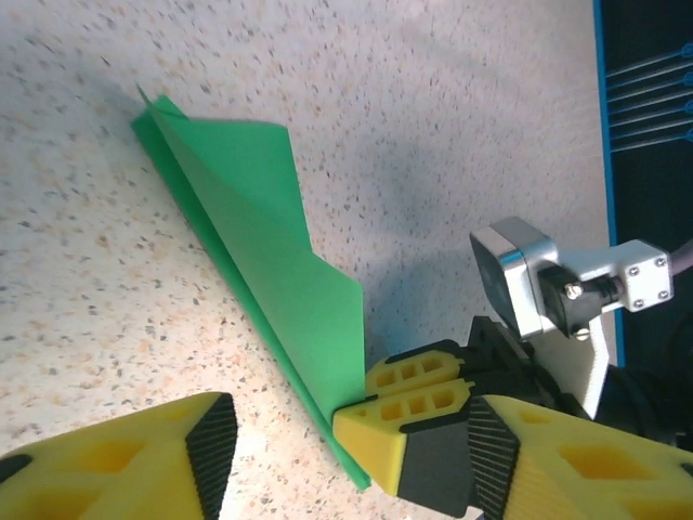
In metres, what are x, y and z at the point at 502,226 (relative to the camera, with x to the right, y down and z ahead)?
(0.069, -0.014, 0.186)

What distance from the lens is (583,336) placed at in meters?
0.153

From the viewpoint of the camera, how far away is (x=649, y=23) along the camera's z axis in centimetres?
58.6

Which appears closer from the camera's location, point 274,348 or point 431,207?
point 274,348

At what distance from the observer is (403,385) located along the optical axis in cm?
19.6

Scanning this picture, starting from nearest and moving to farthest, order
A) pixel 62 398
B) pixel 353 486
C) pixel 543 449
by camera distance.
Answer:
pixel 543 449 → pixel 62 398 → pixel 353 486

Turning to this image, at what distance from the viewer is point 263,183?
199 millimetres

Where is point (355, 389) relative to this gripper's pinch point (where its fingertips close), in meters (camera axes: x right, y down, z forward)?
(0.003, 0.025, 0.099)

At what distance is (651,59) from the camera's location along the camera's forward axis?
0.586 metres

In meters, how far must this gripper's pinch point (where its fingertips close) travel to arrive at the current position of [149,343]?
0.103

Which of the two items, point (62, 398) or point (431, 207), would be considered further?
point (431, 207)

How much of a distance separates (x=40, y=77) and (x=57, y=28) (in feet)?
0.064

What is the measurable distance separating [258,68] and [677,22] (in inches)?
25.64

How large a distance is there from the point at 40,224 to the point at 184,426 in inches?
4.23

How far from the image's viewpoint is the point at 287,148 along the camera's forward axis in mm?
210

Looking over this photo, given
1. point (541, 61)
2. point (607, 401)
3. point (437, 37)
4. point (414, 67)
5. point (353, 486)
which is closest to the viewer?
point (607, 401)

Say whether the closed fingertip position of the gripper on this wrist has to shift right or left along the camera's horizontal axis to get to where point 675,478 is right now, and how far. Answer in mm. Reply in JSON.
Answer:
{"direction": "right", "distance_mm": 45}

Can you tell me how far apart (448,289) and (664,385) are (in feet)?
0.442

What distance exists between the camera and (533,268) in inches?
6.30

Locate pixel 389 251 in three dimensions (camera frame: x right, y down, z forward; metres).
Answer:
(0.026, -0.005, 0.259)

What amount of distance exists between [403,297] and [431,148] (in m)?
0.108

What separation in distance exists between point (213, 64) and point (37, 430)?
156mm

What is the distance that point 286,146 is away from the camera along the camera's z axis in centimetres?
20.9

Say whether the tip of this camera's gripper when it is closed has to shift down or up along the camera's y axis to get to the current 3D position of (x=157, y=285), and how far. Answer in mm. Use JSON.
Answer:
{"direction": "up", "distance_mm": 24}

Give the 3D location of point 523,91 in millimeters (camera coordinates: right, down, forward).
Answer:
(170, -161, 402)

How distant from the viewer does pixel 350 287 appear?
0.538 ft

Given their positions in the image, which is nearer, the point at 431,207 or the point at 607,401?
the point at 607,401
